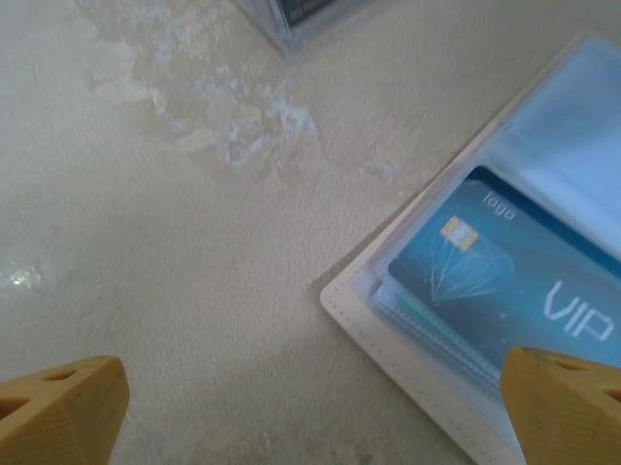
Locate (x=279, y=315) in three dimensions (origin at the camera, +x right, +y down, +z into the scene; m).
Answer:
(-0.010, 0.031, 0.139)

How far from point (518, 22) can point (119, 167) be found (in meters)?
0.187

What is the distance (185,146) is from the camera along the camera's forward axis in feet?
0.533

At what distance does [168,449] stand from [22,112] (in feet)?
0.533

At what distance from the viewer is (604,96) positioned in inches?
5.89

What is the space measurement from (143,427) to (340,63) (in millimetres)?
165

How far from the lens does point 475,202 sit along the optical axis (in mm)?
133

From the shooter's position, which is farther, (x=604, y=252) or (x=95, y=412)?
(x=604, y=252)

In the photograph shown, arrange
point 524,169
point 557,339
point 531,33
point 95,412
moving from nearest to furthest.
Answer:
point 95,412
point 557,339
point 524,169
point 531,33

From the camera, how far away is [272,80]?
6.63 inches

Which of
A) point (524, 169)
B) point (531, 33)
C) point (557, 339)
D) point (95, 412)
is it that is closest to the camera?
point (95, 412)

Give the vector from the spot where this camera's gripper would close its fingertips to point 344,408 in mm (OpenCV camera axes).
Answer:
(12, 26, 34)

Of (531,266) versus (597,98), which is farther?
(597,98)

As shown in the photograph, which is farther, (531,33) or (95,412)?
(531,33)

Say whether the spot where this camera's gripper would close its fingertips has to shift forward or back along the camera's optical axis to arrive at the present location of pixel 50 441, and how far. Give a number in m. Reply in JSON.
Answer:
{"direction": "back", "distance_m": 0.024}

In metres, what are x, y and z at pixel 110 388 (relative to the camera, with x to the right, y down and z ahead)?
(-0.047, 0.038, 0.089)

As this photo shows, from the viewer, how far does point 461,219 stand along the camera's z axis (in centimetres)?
13.1

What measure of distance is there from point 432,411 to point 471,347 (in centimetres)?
2.5

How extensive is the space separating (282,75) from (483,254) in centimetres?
11.3

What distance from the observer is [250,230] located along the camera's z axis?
5.87 inches

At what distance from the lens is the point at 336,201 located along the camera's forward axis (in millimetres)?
150

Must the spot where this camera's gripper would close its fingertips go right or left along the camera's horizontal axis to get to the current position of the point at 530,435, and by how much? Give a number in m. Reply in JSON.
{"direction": "right", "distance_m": 0.048}

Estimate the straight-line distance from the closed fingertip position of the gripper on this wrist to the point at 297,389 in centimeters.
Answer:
4.3

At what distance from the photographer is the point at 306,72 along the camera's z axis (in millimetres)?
168

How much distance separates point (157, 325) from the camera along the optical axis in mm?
141

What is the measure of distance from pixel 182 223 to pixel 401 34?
0.418ft

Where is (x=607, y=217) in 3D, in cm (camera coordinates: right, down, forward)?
(10.8, -0.5, 13.4)
